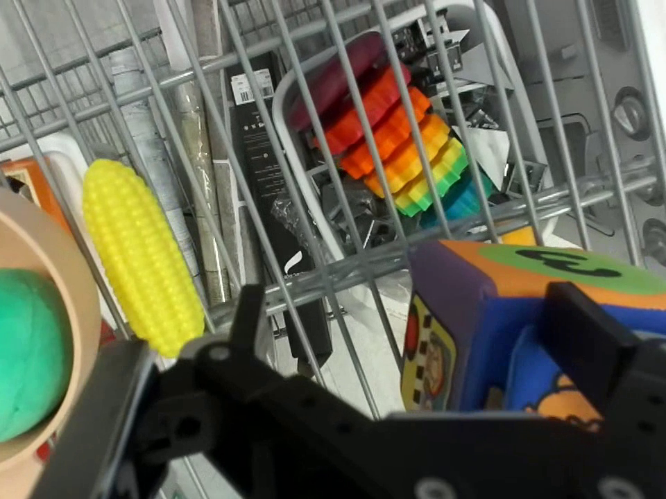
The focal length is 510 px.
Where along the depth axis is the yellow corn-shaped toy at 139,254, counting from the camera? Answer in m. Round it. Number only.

0.21

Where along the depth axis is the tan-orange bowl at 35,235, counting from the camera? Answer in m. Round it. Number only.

0.18

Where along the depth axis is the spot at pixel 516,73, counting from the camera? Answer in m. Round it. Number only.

0.66

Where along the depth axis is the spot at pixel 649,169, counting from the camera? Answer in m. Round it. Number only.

0.24

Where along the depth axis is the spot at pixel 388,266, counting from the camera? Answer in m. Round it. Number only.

0.24

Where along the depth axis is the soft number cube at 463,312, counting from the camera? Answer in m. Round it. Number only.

0.18

